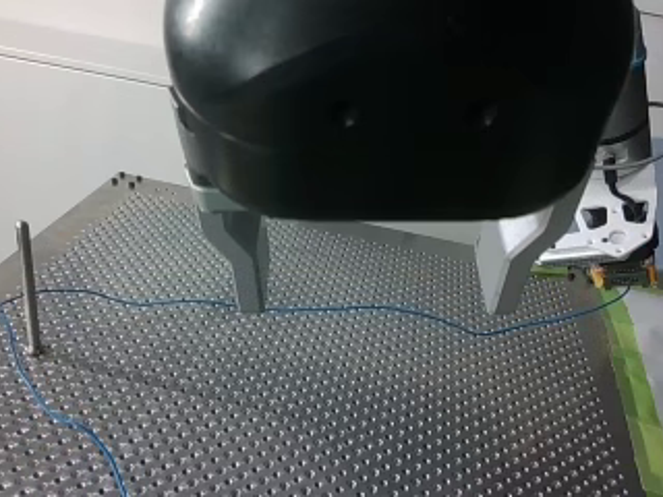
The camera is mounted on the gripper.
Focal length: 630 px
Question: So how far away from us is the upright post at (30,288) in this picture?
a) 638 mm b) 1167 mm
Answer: a) 638 mm

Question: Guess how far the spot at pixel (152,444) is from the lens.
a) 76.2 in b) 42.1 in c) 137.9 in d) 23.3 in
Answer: d) 23.3 in

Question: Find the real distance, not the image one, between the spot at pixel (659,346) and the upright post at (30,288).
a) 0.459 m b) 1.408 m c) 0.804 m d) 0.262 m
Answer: c) 0.804 m

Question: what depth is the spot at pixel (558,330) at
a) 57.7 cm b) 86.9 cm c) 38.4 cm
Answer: b) 86.9 cm

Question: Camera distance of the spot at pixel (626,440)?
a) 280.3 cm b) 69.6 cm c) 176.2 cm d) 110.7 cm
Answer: b) 69.6 cm

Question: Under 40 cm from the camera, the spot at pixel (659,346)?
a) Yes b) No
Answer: b) No

